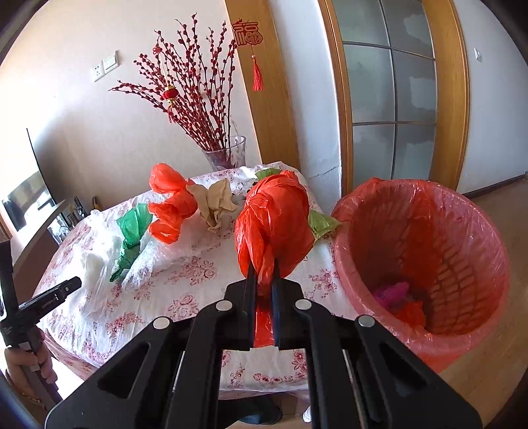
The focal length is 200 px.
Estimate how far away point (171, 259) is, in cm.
21.4
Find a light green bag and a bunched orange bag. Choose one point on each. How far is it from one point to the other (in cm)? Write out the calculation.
Light green bag: at (321, 222), depth ≈ 22.9 cm
Bunched orange bag: at (277, 224), depth ≈ 11.7 cm
Difference in the image plane ≈ 6.0 cm
Depth difference = 22.9 - 11.7 = 11.2 cm
Distance = sqrt(difference in the image plane^2 + depth difference^2) = sqrt(6.0^2 + 11.2^2) = 12.7 cm
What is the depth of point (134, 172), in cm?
84.1
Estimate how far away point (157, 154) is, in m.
0.808
